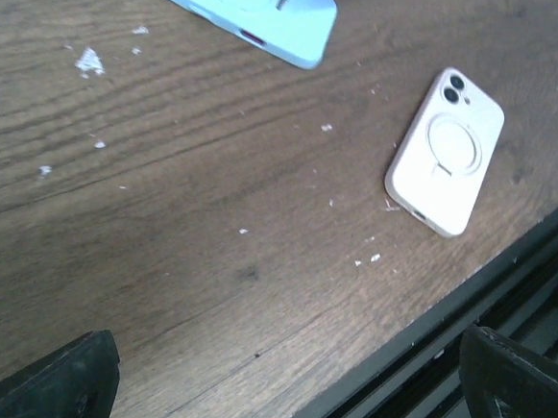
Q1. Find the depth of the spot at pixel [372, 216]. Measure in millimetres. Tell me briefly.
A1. Looking through the camera, the spot at pixel [372, 216] is about 281mm away.

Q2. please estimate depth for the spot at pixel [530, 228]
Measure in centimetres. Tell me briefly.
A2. In camera coordinates, the spot at pixel [530, 228] has a depth of 33.3cm.

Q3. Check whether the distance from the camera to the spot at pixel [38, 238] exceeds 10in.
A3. No

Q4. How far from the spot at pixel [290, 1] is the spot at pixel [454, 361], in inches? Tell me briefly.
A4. As the crow flies, the spot at pixel [454, 361] to the spot at pixel [290, 1] is 11.9in.

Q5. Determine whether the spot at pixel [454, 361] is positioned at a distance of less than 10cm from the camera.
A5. No

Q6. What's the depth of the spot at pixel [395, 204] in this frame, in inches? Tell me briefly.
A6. Measured from the camera, the spot at pixel [395, 204] is 11.5in away.

